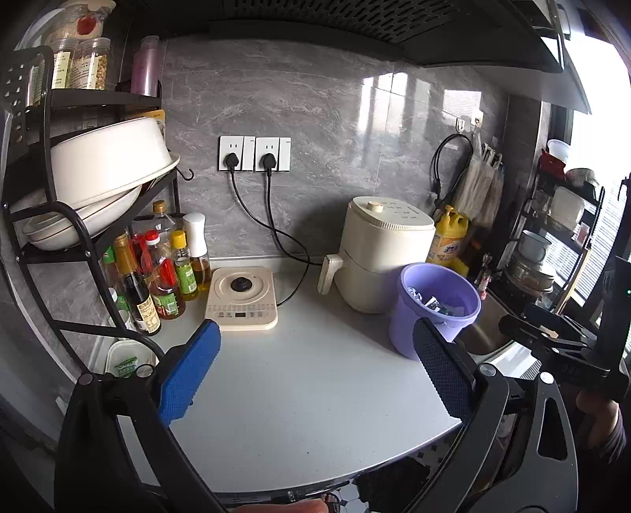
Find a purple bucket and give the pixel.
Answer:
(434, 307)

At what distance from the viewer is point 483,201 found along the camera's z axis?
72.0 centimetres

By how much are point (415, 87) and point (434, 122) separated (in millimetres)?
131

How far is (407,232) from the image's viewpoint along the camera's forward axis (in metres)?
0.488

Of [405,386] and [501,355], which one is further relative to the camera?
[501,355]

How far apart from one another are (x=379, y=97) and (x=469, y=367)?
66.5 cm

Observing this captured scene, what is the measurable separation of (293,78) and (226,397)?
0.693 metres

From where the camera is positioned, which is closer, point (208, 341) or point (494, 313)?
point (208, 341)

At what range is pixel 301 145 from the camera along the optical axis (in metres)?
0.563

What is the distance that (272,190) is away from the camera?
60.5cm

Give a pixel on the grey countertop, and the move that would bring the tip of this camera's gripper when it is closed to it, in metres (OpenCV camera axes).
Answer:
[308,394], offset (-0.011, 0.229, 0.269)

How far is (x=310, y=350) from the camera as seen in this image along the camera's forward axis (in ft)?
1.614

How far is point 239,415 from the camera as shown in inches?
13.33

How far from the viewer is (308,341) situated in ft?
1.682

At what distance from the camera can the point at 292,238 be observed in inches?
25.15

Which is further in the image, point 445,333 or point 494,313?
point 494,313

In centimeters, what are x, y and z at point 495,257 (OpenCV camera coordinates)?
(71.7, 1.9, 76.6)

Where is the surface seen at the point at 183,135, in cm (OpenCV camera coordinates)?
(-31.2, -27.8, 46.5)

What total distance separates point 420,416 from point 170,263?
59.9 centimetres
